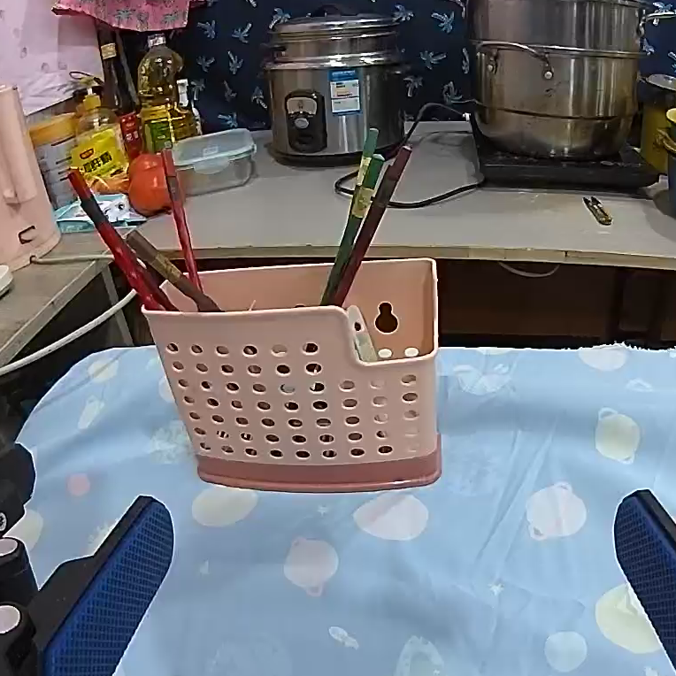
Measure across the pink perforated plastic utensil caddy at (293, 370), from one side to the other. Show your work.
True size: about 16.1 cm
Edge pixels: (288, 265), (300, 490)
Apparent size = sqrt((300 - 288)^2 + (490 - 265)^2) = 225 px
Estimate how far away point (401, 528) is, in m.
0.348
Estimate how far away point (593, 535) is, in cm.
33.2
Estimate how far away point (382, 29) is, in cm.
82.2
